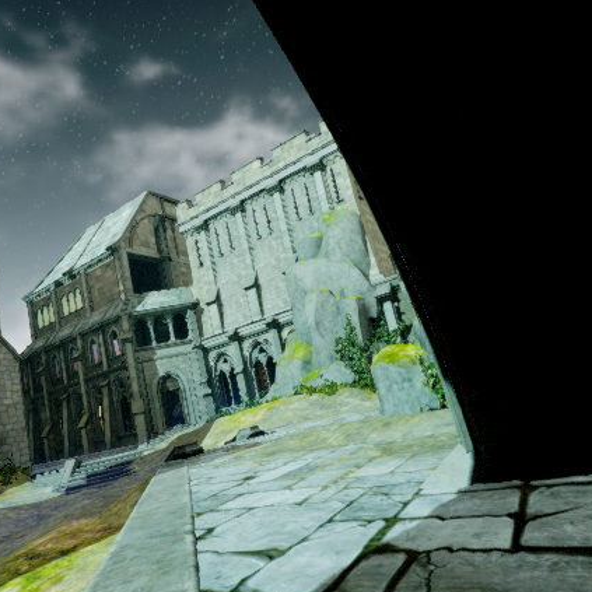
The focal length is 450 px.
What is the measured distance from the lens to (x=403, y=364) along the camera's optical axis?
8.55 m

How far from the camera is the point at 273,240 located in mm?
29924

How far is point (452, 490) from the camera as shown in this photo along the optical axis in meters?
3.38

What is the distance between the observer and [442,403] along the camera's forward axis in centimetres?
805

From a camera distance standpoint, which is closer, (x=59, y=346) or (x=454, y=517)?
(x=454, y=517)

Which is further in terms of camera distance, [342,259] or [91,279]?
[91,279]

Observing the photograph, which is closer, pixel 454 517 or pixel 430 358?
pixel 454 517

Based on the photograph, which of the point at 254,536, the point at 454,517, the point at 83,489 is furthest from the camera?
the point at 83,489

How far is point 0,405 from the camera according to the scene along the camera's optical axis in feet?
88.8

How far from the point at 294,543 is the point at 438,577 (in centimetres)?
113

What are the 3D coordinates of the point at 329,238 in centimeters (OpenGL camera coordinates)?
(187, 321, -2627)

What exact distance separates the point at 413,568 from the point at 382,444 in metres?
4.70

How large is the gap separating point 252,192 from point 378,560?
2993 cm

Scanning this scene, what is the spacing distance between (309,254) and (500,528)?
25009 millimetres

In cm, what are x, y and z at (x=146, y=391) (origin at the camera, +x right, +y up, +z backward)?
(-1036, -661, -2993)

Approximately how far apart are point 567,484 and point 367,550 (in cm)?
147

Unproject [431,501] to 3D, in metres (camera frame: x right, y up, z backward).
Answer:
(0.97, -1.49, -3.17)

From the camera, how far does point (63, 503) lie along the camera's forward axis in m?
17.2

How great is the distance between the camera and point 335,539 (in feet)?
9.08

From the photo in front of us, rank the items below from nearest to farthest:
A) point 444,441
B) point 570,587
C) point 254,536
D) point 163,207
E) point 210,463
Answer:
point 570,587 → point 254,536 → point 444,441 → point 210,463 → point 163,207

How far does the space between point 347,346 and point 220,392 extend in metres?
11.8

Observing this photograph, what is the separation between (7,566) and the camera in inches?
309

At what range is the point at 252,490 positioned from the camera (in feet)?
16.6
